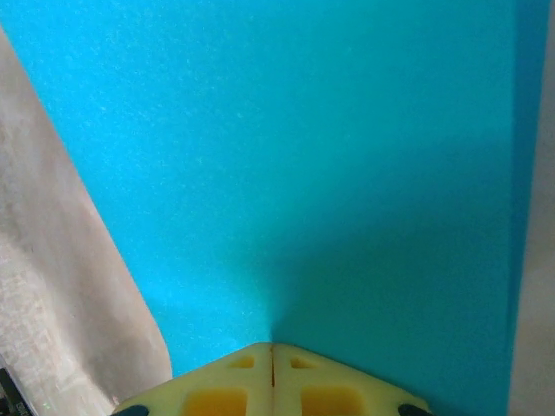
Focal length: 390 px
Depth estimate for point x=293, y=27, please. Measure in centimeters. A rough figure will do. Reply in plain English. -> Point x=293, y=27 lies at roughly 6 cm from the camera.
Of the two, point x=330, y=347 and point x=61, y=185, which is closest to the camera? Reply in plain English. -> Weighing point x=330, y=347 against point x=61, y=185 for camera distance, the nearer is point x=330, y=347.
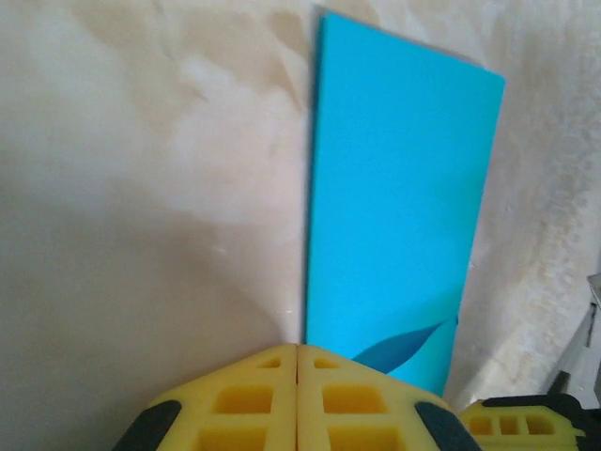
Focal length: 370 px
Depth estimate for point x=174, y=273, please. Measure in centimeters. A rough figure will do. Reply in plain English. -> Point x=174, y=273 lies at roughly 7 cm from the camera.
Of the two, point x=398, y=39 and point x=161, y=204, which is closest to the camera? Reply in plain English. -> Weighing point x=398, y=39 against point x=161, y=204 for camera distance, the nearer is point x=161, y=204.
